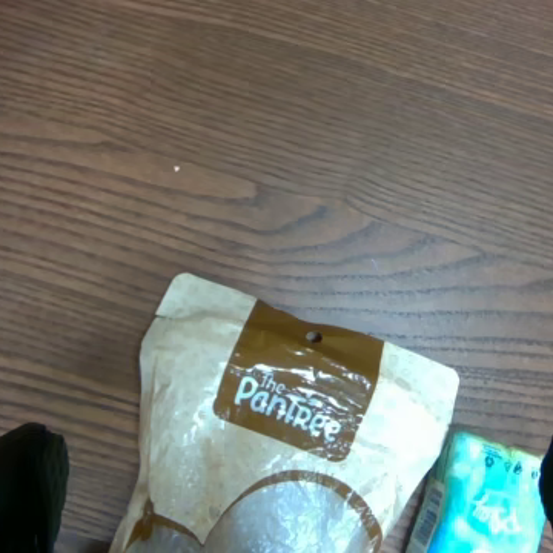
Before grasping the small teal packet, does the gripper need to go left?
no
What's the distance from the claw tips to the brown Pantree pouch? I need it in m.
0.137 m
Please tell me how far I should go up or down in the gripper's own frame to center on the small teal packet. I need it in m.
down: 0.128 m
